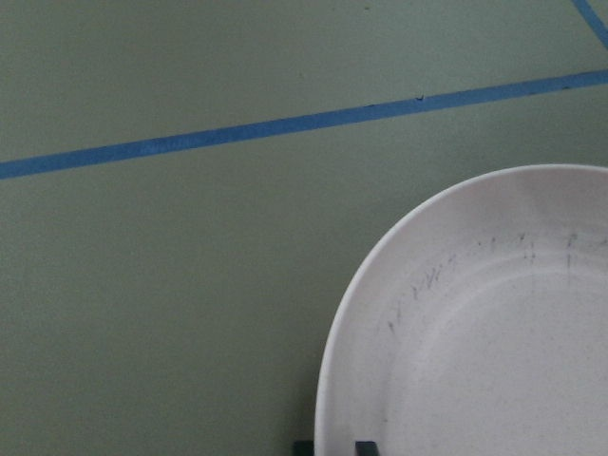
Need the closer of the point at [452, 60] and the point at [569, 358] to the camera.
the point at [569, 358]
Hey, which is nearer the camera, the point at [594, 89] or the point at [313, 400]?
the point at [313, 400]
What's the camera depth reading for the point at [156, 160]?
22.0 centimeters
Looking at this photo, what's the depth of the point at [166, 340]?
18.2 centimeters
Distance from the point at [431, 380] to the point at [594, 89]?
20.2 centimeters
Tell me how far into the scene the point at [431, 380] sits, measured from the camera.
17.7 centimeters
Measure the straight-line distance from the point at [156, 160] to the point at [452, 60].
17.9 centimeters
